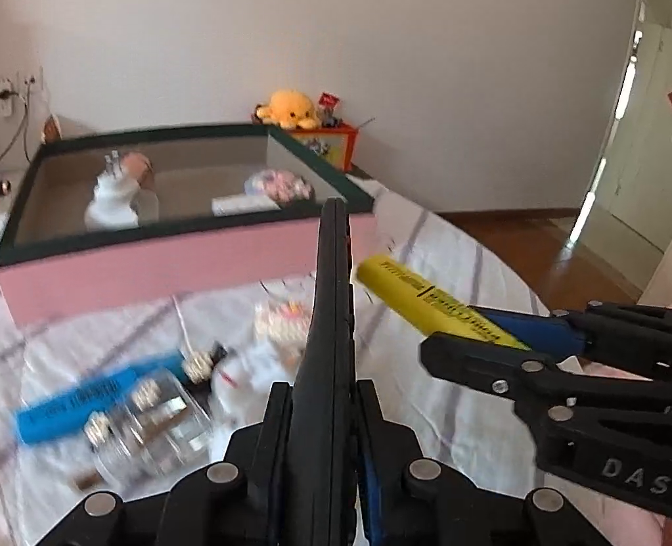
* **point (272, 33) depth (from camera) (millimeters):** 1209
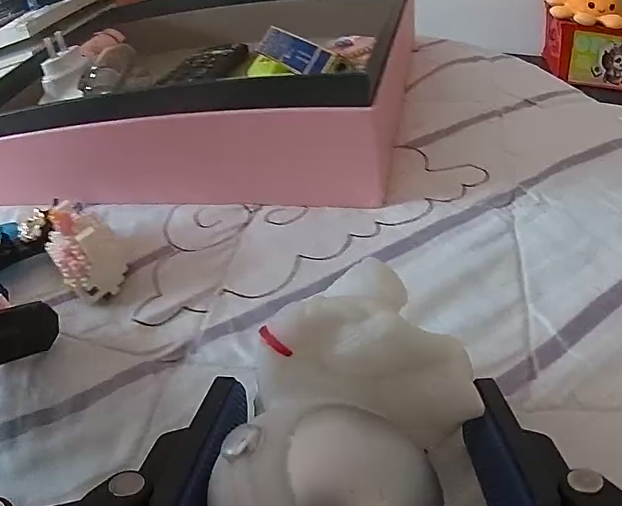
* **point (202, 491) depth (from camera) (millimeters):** 80
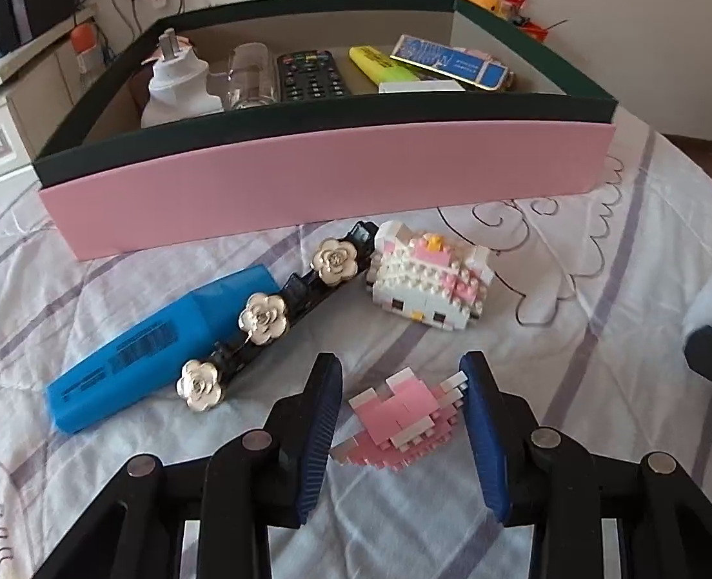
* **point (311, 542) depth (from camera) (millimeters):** 97
